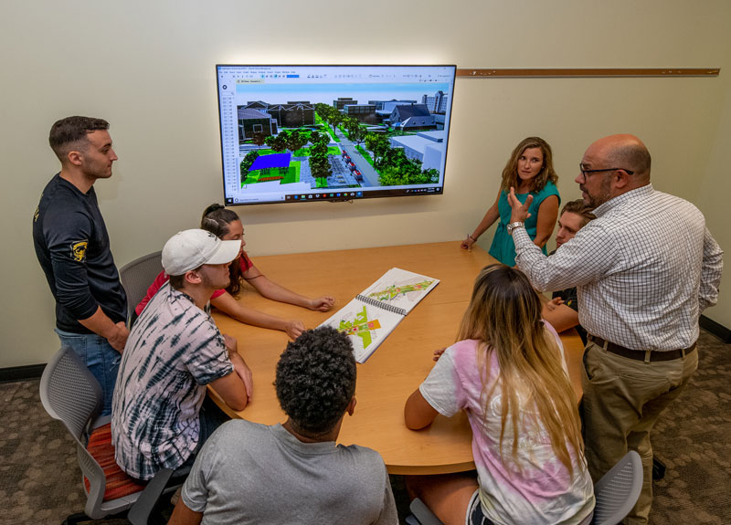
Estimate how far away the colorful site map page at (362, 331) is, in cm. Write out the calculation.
Endpoints: (403, 314), (356, 361)
Actual span ≈ 30.0 cm
Apparent span = √((403 - 356)² + (361 - 314)²) = 66 px
Focal length ≈ 460 px
Depth = focal length · actual span / apparent span = 460 · 30.0 / 66 = 209.1 cm
